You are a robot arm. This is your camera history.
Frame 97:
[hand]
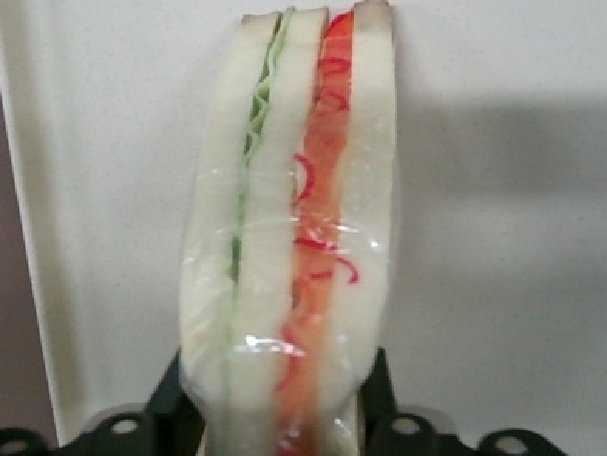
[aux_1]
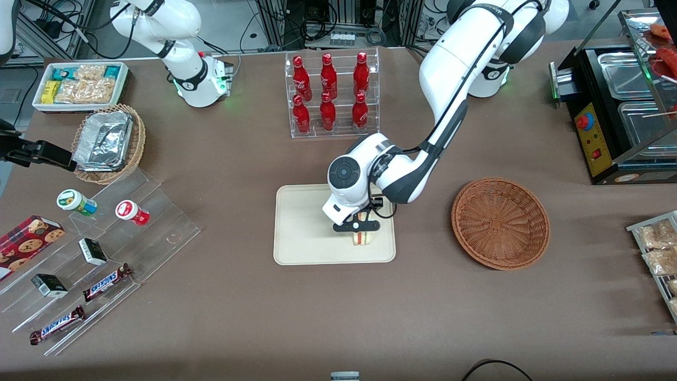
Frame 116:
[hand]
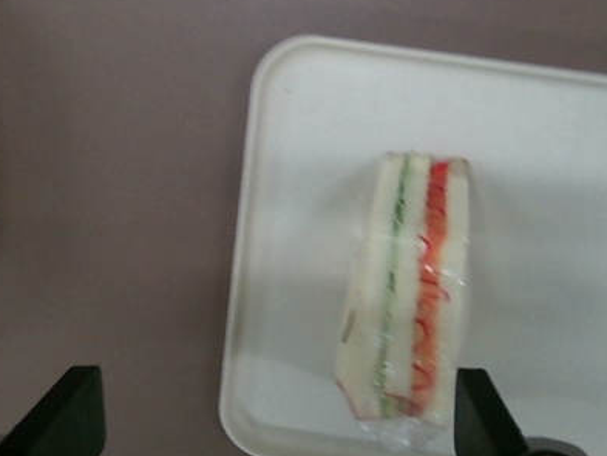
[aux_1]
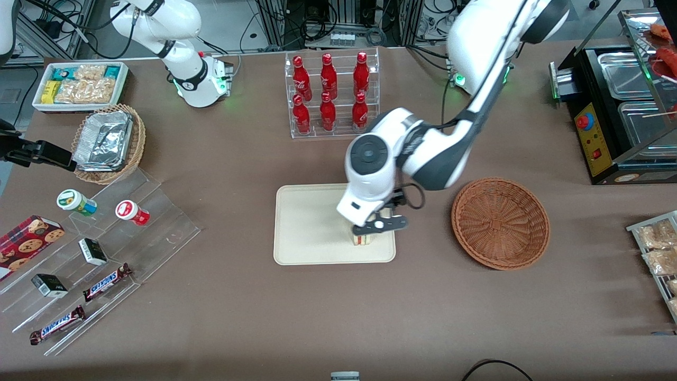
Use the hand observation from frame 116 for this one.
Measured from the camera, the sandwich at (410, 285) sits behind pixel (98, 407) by 14.8 cm.
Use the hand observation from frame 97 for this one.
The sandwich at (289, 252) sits 13.8 cm from the camera.
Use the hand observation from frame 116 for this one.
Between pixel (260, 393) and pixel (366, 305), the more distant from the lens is pixel (260, 393).
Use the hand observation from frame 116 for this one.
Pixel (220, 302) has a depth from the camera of 38.3 cm.
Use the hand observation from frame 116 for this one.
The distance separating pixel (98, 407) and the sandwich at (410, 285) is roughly 18.1 cm.
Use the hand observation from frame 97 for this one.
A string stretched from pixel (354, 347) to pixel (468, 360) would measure 9.2 cm.
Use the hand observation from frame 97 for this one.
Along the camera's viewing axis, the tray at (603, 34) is 16.9 cm out.
